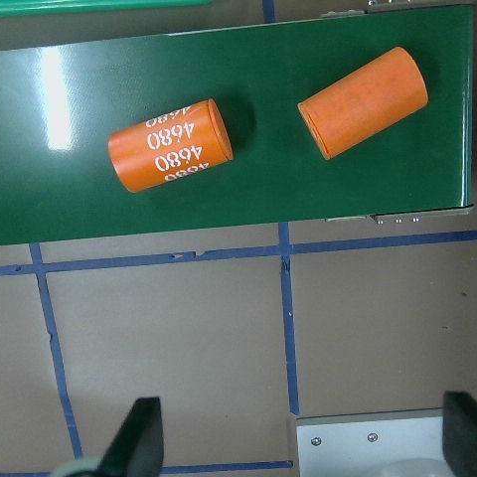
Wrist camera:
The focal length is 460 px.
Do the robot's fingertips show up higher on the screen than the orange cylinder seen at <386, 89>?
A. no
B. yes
A
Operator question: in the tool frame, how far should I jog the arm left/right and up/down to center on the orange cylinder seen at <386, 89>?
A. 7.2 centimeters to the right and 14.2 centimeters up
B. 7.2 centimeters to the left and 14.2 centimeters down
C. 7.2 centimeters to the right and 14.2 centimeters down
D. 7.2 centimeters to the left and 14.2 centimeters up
A
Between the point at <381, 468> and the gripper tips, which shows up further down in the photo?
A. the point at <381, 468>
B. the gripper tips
A
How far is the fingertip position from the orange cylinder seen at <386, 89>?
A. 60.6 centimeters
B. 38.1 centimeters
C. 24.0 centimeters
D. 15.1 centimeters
C
